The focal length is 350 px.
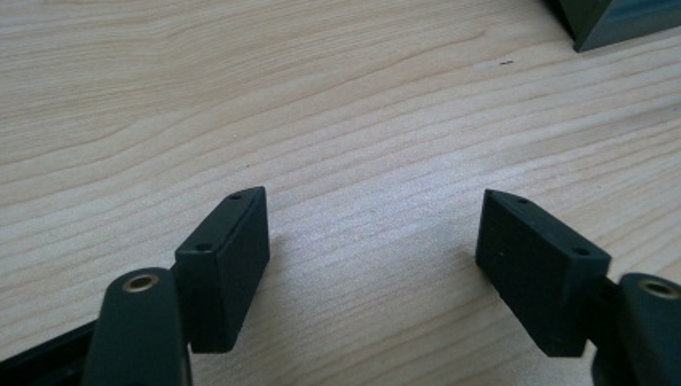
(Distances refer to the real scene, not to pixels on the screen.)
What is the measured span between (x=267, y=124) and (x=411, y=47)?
7.4 cm

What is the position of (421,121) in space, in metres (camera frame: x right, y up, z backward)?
(0.031, 0.028, -0.135)

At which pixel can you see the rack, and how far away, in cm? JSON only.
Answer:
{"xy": [619, 20], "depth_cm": 14.6}

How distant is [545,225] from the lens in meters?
0.07

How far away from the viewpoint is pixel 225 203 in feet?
0.28

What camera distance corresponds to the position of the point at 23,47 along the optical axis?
0.15 metres

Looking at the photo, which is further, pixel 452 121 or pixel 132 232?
pixel 452 121

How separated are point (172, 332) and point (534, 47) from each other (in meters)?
0.18

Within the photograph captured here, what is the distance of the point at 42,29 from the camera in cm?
15.9

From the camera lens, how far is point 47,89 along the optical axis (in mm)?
142

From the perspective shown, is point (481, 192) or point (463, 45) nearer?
point (481, 192)

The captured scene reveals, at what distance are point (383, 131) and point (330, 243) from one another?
0.05 m

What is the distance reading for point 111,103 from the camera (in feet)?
0.45

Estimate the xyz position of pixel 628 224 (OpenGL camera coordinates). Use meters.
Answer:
(0.095, -0.010, -0.114)

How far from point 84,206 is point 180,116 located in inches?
1.81

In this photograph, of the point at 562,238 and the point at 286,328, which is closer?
the point at 562,238

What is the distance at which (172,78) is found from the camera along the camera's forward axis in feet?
0.48

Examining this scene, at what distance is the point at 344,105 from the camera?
139 mm
